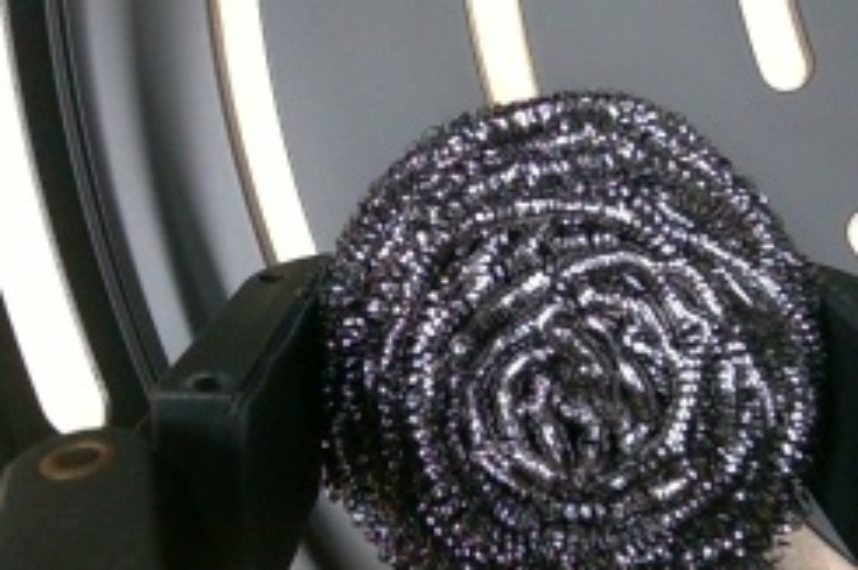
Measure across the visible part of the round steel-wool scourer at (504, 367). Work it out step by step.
Actual span ≈ 4.5 cm
Edges: (330, 367), (817, 367)
Apparent span = 817 - 330 = 487 px
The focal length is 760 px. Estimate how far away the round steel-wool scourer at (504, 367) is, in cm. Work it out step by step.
Distance = focal length * actual span / apparent span = 760 * 4.5 / 487 = 7.0 cm
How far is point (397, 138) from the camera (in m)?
0.120
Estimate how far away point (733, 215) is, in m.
0.070
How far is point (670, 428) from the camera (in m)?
0.065
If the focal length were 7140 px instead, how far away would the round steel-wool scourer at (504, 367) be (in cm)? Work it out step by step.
Distance = focal length * actual span / apparent span = 7140 * 4.5 / 487 = 66.0 cm
